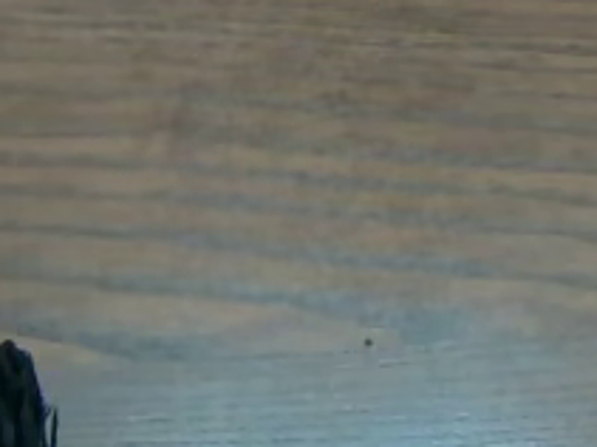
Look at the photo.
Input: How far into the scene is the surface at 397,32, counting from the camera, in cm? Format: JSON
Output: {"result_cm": 29.3}
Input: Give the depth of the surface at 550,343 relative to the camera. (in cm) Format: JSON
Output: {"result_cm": 29.6}
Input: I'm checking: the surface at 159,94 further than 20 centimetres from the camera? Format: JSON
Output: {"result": true}
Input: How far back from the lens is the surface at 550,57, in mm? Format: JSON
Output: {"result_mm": 290}
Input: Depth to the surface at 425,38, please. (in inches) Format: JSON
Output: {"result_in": 11.5}
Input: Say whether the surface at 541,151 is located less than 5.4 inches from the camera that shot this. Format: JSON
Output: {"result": false}
